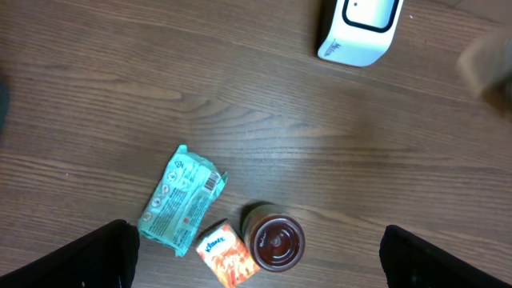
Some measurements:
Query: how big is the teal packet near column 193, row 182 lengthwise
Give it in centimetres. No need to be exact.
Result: approximately 11 cm
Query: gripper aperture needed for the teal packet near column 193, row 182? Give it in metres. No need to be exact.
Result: approximately 0.07 m
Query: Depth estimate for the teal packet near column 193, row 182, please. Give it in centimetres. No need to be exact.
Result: approximately 33 cm
